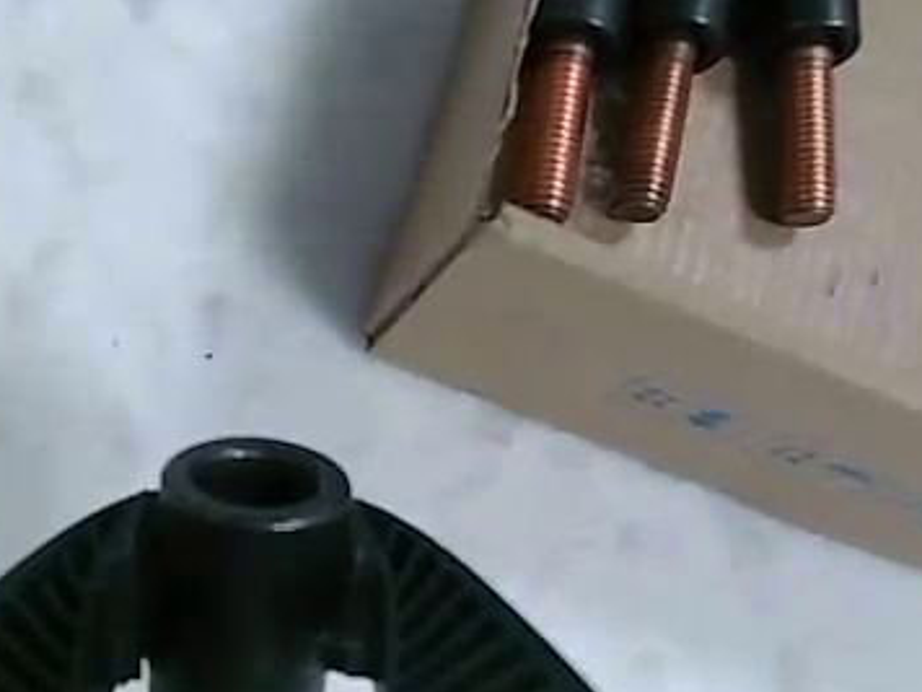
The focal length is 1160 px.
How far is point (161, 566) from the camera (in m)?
0.12
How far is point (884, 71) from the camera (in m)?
0.23
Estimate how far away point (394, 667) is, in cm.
10.5
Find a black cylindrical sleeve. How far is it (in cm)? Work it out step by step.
Location: (242, 680)
Endpoints: (151, 629), (322, 629)
Size in the image = 322 - 151 = 171 px
True size ~ 1.8 cm
Depth = focal length * true size / size in the image = 1160 * 1.8 / 171 = 12.2 cm
